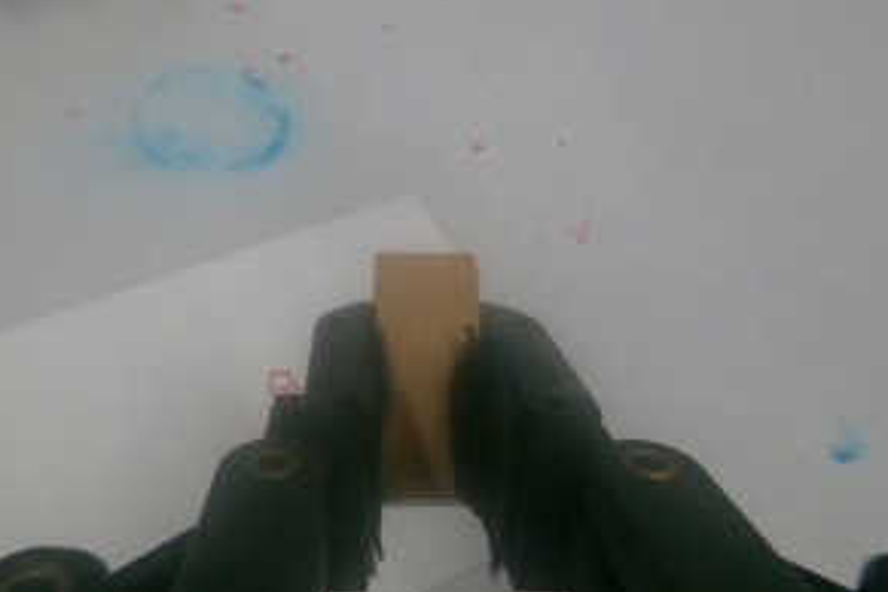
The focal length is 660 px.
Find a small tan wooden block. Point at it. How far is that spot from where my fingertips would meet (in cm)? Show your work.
Where the fingertips would meet: pixel (420, 392), depth ~ 11.2 cm
Small tan wooden block: pixel (425, 361), depth ~ 10.7 cm
Forward = object depth - fingertip depth = 10.7 - 11.2 = -0.5 cm
Right of the fingertips ~ 0.0 cm
Down from the fingertips ~ -0.5 cm
Total distance = sqrt(forward**2 + right**2 + down**2) = sqrt((-0.5)**2 + 0.0**2 + (-0.5)**2) = 0.7 cm
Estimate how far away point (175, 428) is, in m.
0.16
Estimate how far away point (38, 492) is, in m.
0.15
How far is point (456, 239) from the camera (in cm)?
19.8
